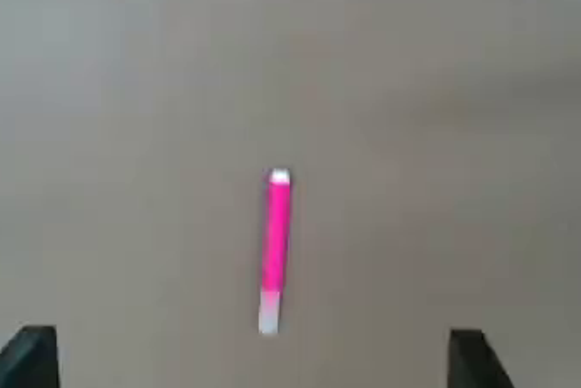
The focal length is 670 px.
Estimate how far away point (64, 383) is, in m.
0.55
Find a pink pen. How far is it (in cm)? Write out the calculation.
Position in the image: (280, 189)
Opposite edges: (269, 334), (281, 168)
Span in pixels = √((281 − 269)² + (334 − 168)²) = 166 px
Actual span ≈ 13.8 cm
Depth = focal length × actual span / span in pixels = 670 × 13.8 / 166 = 55.7 cm
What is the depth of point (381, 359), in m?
0.54
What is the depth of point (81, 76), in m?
0.51
